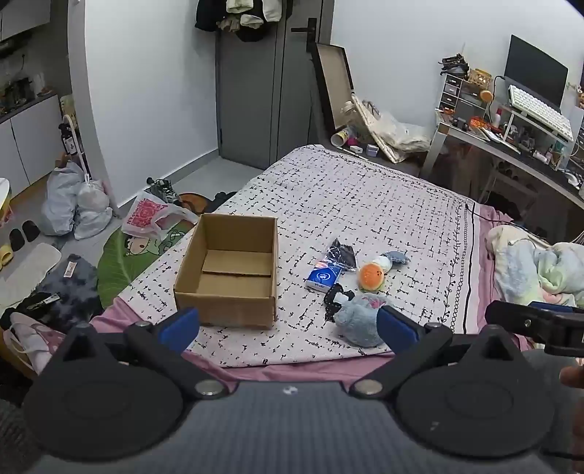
What depth does the camera see the point at x=391, y=247 at in inches?

23.4

What depth does the camera see the point at x=218, y=16 at in inches?

41.0

What depth does the camera see the point at x=356, y=139 at in inches?

43.7

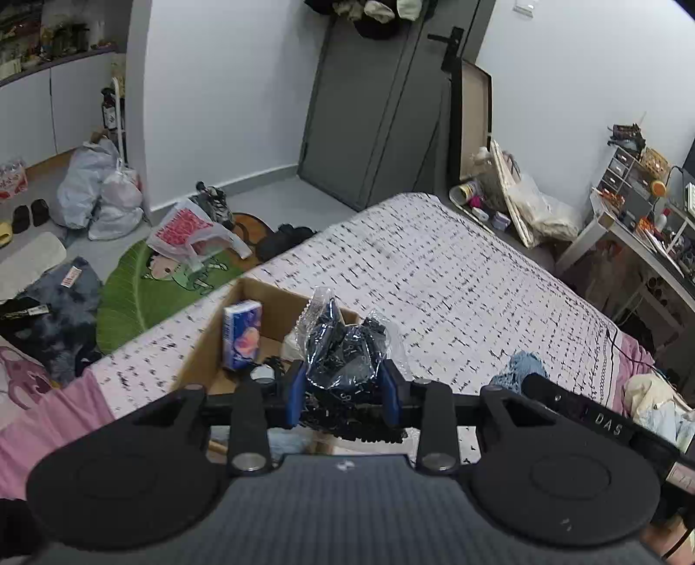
What depth does the camera see the point at x=606, y=247 at in inches?

32.7

What depth does the camera see the point at x=293, y=205 at in inches?

61.0

What depth does the camera see the point at x=158, y=164 at in inches?

42.0

